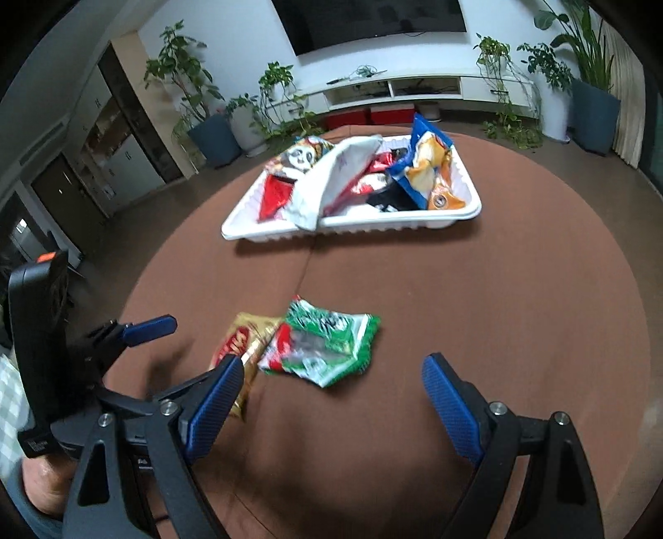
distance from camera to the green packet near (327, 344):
6.5 inches.
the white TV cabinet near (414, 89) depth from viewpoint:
57.8 inches.
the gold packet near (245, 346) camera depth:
7.3 inches.
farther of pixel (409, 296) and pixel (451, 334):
Pixel (409, 296).
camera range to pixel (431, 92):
55.0 inches.
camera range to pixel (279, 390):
6.5 inches.
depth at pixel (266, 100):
66.8 inches.
